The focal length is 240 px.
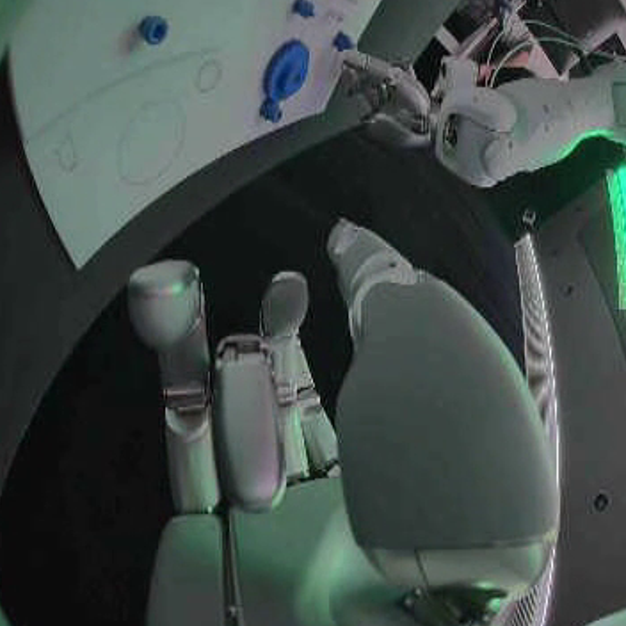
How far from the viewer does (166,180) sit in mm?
200

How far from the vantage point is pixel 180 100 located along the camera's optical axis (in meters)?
0.15

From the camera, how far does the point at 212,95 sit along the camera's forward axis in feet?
0.57

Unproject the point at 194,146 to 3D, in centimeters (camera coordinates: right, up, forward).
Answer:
(-12.0, 13.0, 20.4)

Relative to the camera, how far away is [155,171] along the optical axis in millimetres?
181

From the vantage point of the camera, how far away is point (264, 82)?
0.21 meters

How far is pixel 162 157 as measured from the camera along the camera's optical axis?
17.8 centimetres

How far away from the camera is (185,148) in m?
0.20

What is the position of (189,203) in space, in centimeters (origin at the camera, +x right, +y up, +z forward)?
(-15.7, 11.0, 27.2)

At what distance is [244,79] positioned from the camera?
0.19 meters

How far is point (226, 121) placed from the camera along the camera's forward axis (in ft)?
0.71
